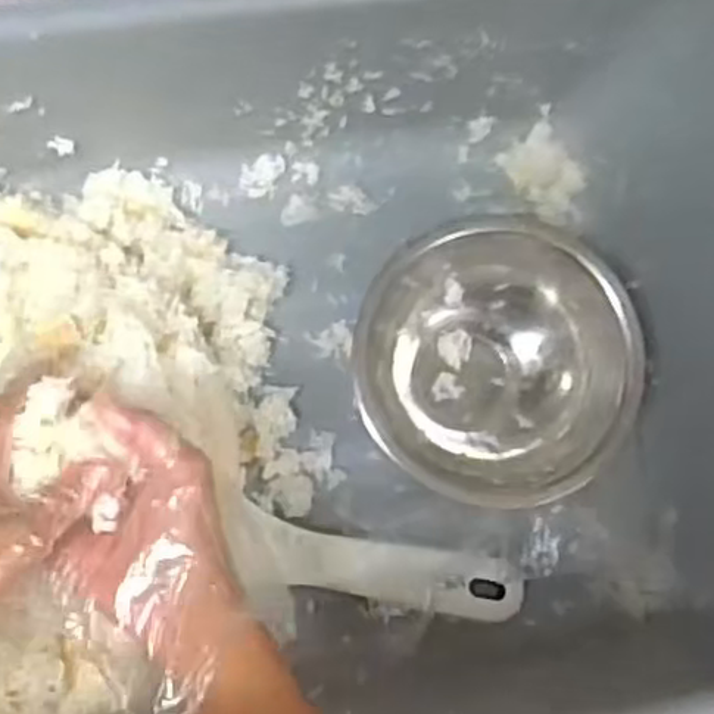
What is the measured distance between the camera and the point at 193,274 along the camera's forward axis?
63.2 cm

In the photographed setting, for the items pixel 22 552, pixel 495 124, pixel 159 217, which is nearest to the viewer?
pixel 22 552

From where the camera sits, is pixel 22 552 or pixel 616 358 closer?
pixel 22 552

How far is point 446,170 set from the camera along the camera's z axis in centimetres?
71.7

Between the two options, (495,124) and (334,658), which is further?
(495,124)

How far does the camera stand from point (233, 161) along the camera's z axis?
2.186 ft

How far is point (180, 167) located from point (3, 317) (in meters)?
0.168

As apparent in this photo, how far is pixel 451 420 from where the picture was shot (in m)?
0.676

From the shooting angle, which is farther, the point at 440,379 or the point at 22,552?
the point at 440,379

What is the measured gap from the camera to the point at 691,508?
678 millimetres

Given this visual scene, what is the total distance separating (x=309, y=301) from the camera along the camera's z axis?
2.232 ft

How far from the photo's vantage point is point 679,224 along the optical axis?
66.4cm

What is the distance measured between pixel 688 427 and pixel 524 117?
238mm

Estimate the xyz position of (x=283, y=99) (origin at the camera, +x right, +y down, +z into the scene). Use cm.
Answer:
(-4.7, -15.5, 61.8)

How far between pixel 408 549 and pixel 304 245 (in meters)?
0.219

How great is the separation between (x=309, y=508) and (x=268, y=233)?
0.189 m

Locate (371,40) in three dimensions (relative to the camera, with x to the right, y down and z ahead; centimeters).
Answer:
(0.5, -17.7, 58.6)

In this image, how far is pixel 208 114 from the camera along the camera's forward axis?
24.28 inches

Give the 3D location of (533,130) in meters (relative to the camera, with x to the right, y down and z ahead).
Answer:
(0.119, -0.155, 0.734)

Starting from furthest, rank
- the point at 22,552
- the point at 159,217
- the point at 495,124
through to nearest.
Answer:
1. the point at 495,124
2. the point at 159,217
3. the point at 22,552

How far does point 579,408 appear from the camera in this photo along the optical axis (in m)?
0.635

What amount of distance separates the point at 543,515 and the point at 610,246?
0.675 ft

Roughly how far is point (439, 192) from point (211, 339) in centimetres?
20.0
